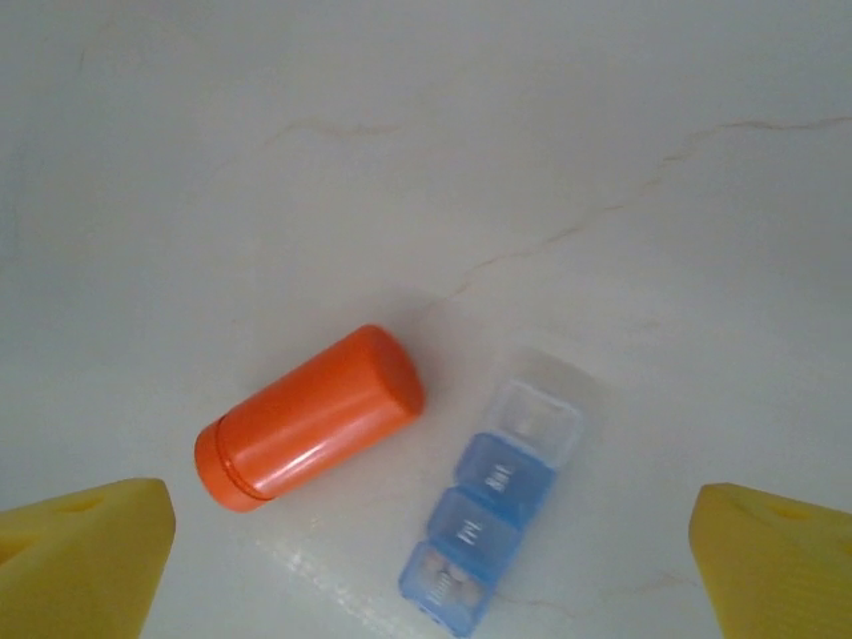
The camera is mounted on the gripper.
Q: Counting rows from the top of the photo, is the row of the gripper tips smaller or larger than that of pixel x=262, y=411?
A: larger
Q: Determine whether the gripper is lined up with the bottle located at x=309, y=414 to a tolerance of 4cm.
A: no
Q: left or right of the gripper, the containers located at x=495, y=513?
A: right
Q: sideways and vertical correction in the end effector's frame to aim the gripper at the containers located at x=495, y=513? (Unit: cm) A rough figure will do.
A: right by 3 / down by 11
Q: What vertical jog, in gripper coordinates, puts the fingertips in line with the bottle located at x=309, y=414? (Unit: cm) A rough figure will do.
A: down by 7
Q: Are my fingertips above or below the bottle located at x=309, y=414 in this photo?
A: below
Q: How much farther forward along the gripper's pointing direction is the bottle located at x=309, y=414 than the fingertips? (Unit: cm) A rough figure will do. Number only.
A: 12
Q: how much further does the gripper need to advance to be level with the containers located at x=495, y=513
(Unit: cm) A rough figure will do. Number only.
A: 10
